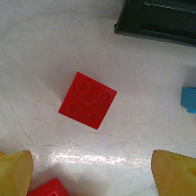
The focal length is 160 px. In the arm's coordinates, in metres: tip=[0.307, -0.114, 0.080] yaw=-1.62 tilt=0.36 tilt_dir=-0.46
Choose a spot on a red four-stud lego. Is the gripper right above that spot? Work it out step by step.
Red four-stud lego: pixel (87, 100)
Where the gripper would land: (81, 127)
Offset right in the picture ≈ 0.001 m
Offset up in the picture ≈ 0.031 m
Picture right, in the arm's axes = (cos(yaw), sin(yaw)) = (cos(-1.62), sin(-1.62)) = (-0.049, -0.999)
Picture up, in the arm's axes = (-sin(yaw), cos(yaw)) = (0.999, -0.049)
Move = offset right × picture right + offset up × picture up = 0.001 × (-0.049, -0.999) + 0.031 × (0.999, -0.049) = (0.031, -0.003) m
New position = tip + move = (0.307, -0.114) + (0.031, -0.003) = (0.338, -0.117) m
Distance to move = √(0.031² + (-0.003)²) = 0.031 m
Lined up (within 0.02 m)? 0.031 ≥ 0.02, so no
